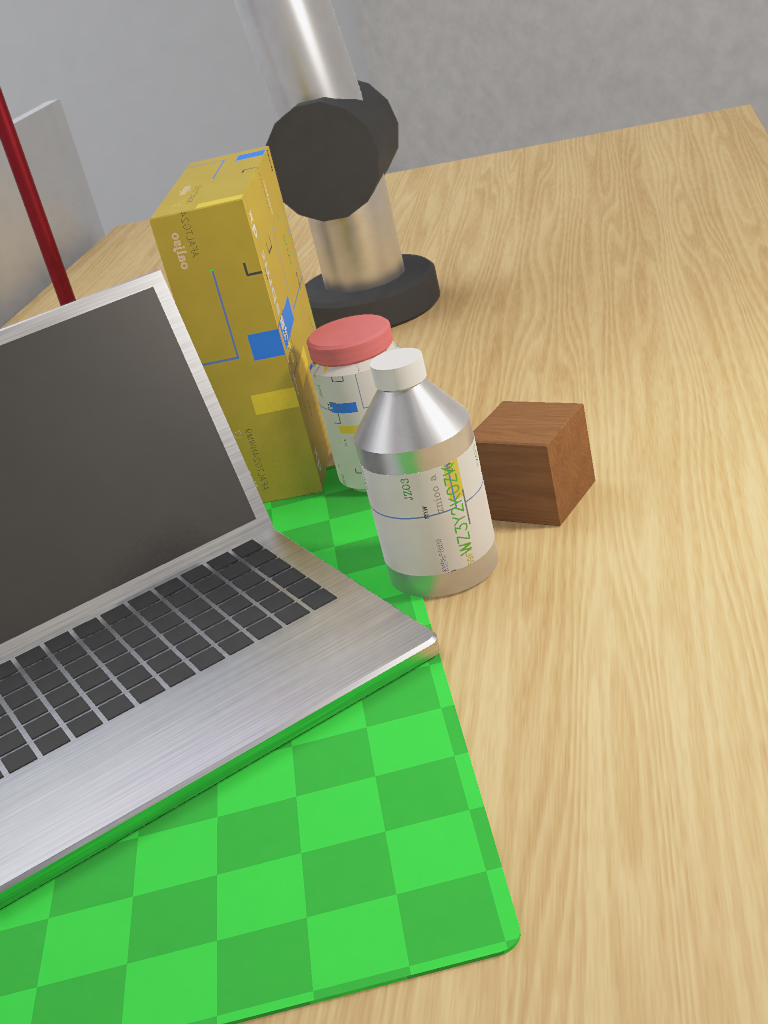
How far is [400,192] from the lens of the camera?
1615mm

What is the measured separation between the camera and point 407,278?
116.0 centimetres

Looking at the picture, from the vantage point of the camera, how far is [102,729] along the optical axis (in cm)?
65.1

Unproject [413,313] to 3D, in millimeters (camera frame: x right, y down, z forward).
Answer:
(28, -189, 1154)

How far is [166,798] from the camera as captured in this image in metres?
0.59

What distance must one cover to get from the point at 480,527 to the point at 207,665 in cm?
17.6

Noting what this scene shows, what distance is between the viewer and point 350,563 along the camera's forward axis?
0.77 metres

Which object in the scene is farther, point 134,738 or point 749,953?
point 134,738

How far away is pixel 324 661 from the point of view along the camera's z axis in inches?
26.04

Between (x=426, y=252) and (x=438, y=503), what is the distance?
2.352ft

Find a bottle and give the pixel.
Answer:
(424, 481)

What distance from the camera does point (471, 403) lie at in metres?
0.96

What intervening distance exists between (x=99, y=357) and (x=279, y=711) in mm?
275

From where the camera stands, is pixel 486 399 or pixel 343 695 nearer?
pixel 343 695

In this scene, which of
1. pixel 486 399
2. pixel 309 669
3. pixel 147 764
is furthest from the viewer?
pixel 486 399

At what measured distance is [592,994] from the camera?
45.4 centimetres

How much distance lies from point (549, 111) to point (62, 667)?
410.4cm

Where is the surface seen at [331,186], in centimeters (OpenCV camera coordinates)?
(-4.7, -29.4, 109.5)

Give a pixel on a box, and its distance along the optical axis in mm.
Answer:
(247, 314), 809 mm
